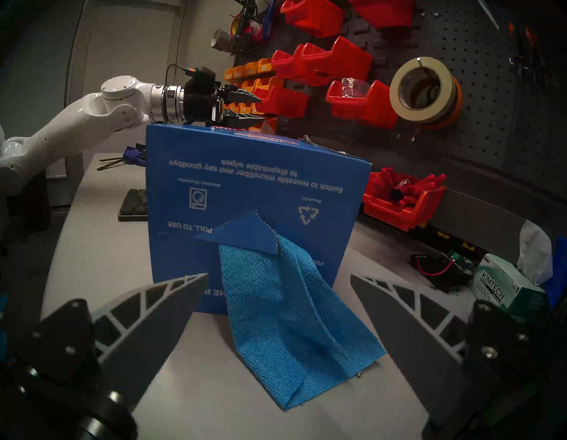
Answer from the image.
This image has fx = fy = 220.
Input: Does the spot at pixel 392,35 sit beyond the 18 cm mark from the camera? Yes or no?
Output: yes
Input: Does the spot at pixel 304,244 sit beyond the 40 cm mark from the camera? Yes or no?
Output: no
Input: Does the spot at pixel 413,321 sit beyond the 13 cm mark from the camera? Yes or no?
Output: no
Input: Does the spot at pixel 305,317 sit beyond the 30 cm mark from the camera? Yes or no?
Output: no
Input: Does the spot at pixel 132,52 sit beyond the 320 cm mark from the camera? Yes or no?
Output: no
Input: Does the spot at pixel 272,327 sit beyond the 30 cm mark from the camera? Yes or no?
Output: no
